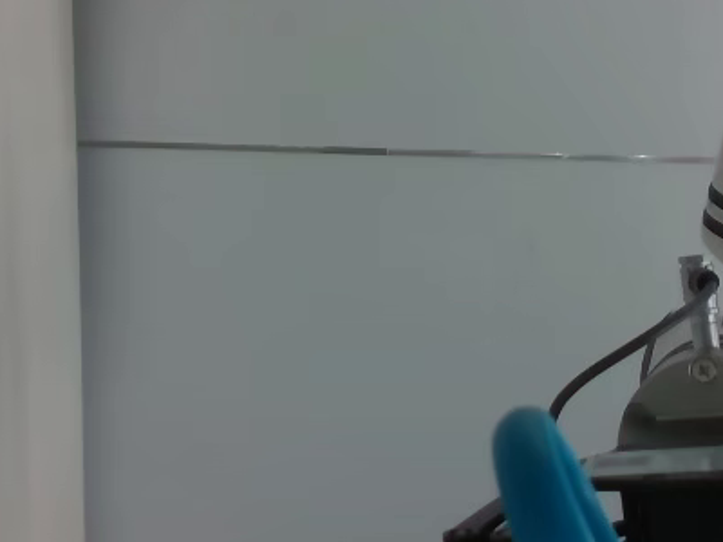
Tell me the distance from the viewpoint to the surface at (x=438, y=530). Around 34.4 in
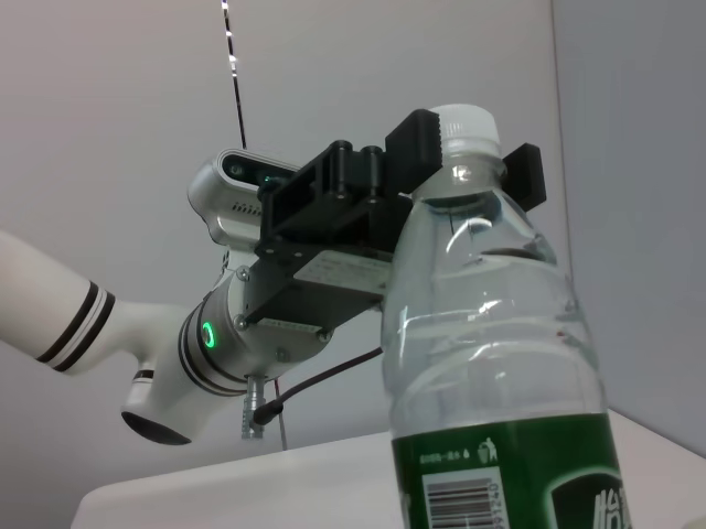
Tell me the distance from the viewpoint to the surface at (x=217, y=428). Around 30.2 in
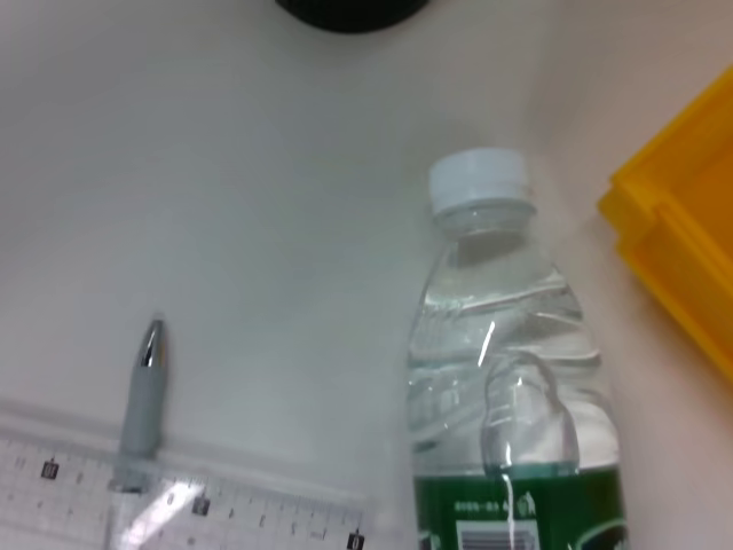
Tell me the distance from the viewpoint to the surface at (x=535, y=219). Around 9.7 in
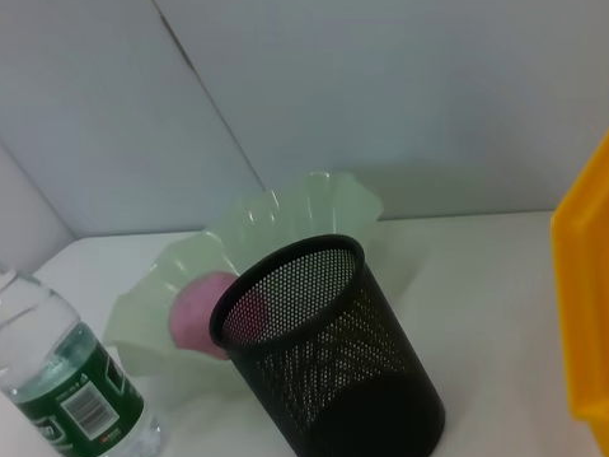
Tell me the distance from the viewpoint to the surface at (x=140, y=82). Around 27.1 in
